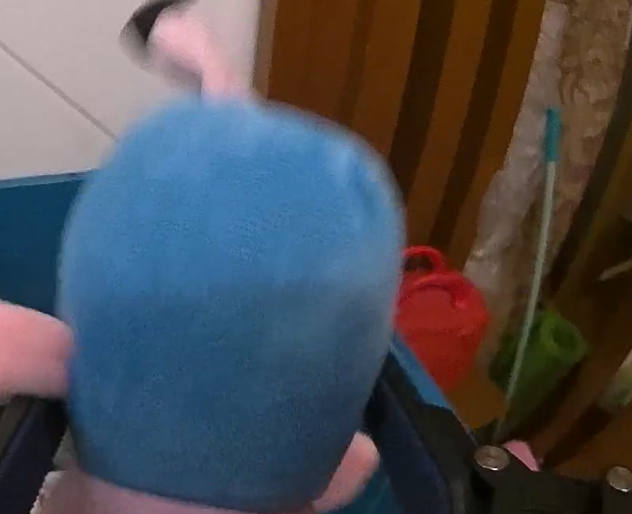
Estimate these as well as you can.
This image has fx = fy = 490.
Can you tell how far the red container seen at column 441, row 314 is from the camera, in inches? 30.9 in.
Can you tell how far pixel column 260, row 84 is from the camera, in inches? 26.5 in.
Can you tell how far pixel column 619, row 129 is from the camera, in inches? 39.1 in.
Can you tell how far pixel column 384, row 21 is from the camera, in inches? 23.8 in.
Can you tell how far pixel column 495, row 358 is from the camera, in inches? 51.1 in.
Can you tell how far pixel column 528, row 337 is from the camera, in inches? 47.2 in.
